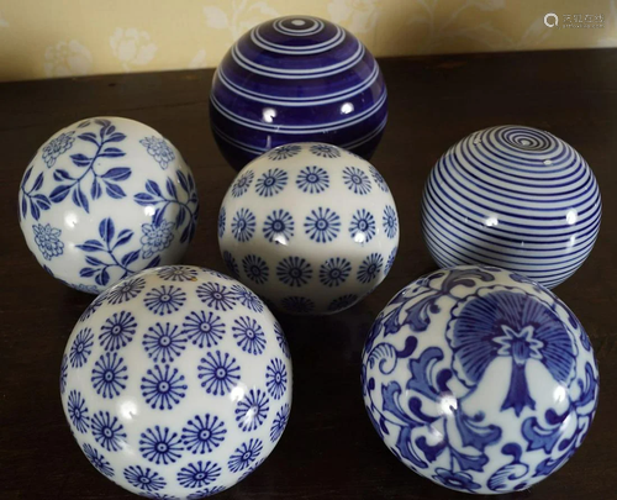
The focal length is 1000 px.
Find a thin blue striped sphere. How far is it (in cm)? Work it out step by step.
Pixel: (512, 204)
Edge pixels: (423, 194), (600, 215)
Size in pixels = sqrt((600 - 423)**2 + (215 - 194)**2) = 178 px
Real size ~ 9.5 cm
Depth = focal length * real size / size in pixels = 1000 * 9.5 / 178 = 53.4 cm
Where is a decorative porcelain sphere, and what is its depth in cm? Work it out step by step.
Pixel: (480, 379)
Edge pixels: (374, 327), (586, 431)
Size in pixels = sqrt((586 - 374)**2 + (431 - 327)**2) = 236 px
Real size ~ 10.5 cm
Depth = focal length * real size / size in pixels = 1000 * 10.5 / 236 = 44.5 cm
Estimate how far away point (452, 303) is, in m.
0.459
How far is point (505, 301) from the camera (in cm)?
45.5
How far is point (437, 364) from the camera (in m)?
0.442
